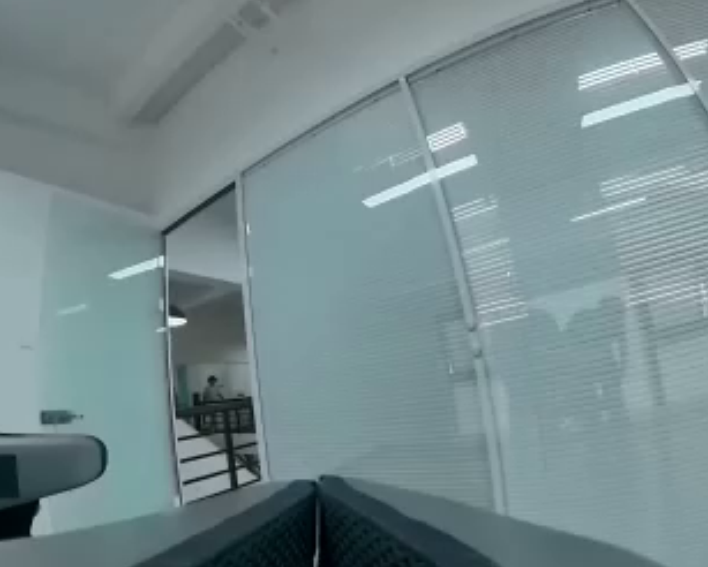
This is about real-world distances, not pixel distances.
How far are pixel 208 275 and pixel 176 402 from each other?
0.98 metres

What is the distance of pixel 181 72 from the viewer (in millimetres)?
2537

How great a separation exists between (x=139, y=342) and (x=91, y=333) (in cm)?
35.4

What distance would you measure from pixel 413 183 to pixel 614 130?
0.83 metres

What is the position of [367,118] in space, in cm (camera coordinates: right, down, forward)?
(7.8, -83.7, 169.6)

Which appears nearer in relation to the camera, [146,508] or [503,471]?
[503,471]

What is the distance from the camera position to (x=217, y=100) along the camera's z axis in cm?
247.0

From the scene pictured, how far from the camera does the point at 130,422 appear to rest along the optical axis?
1929 mm

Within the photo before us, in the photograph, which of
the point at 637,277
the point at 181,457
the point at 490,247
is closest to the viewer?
the point at 637,277

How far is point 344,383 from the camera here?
1502 mm

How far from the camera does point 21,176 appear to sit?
170.1 cm

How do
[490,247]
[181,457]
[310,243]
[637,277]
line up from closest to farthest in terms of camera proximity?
[637,277]
[490,247]
[310,243]
[181,457]

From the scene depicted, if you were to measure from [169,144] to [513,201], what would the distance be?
2.83 m

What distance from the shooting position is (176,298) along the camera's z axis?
2.57m

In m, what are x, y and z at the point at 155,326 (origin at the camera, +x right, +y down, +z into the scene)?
(-1.457, 0.302, 2.311)

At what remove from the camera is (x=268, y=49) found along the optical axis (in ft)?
7.44

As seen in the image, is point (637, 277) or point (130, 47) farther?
point (130, 47)

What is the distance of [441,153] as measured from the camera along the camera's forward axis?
146.6 centimetres

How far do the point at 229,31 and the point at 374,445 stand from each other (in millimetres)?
3022

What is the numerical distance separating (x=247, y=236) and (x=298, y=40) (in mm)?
1419

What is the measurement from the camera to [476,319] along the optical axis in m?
1.28

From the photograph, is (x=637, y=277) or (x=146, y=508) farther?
(x=146, y=508)

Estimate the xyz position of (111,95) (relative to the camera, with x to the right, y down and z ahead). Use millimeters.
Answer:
(-2082, -1702, 2473)
